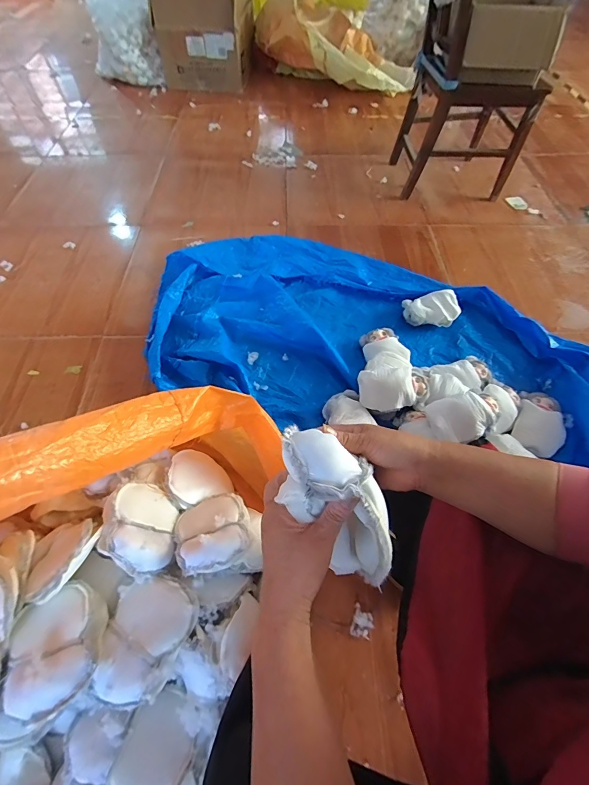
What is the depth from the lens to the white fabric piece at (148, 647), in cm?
58.5
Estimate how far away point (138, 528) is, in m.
0.675
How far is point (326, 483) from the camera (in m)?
0.304
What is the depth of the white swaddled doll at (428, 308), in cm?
118.9
